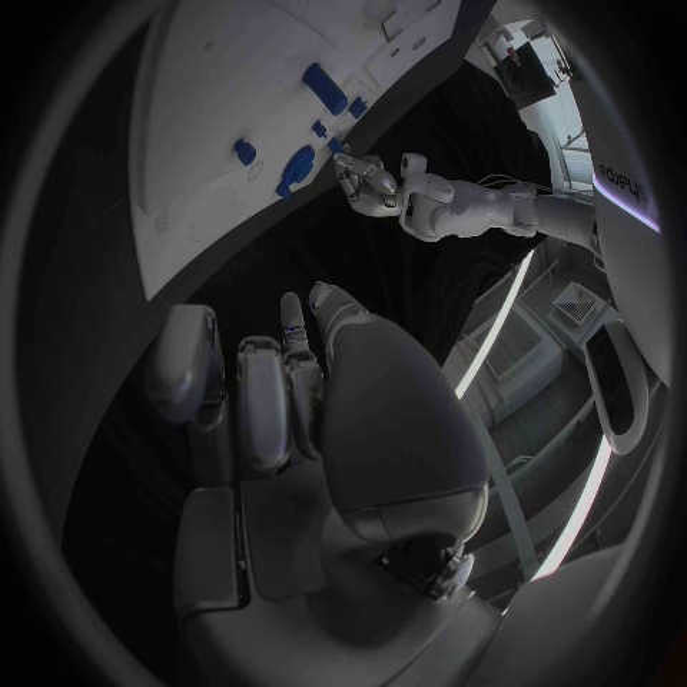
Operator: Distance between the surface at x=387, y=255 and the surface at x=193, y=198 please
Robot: Roughly 81.0 centimetres.
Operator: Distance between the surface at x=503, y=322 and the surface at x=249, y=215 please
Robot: Roughly 197.3 centimetres.
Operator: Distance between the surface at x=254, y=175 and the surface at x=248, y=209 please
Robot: Roughly 6.3 centimetres.
